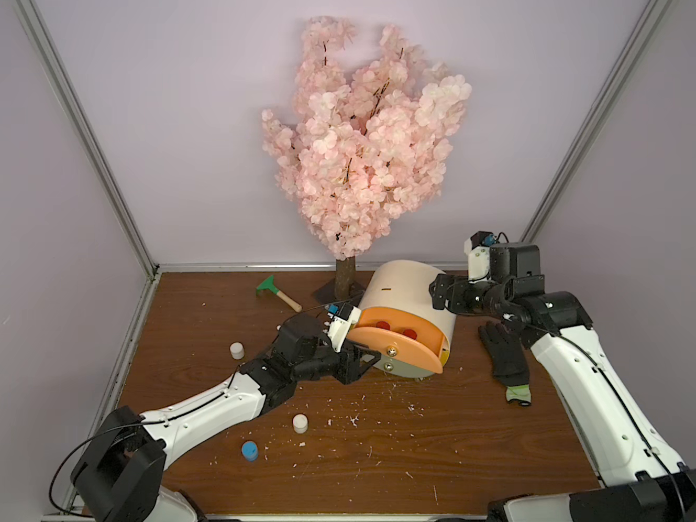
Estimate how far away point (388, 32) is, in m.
0.70
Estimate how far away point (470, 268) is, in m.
0.67
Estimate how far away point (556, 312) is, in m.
0.50
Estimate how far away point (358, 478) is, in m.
0.82
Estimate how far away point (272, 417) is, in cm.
90.9
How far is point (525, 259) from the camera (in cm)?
54.2
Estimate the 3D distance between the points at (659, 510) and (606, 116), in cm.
84.8
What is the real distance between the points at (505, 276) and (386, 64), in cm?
46.7
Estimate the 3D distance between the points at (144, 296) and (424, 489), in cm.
98.2
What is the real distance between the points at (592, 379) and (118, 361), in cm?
107.8
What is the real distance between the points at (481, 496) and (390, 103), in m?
0.80
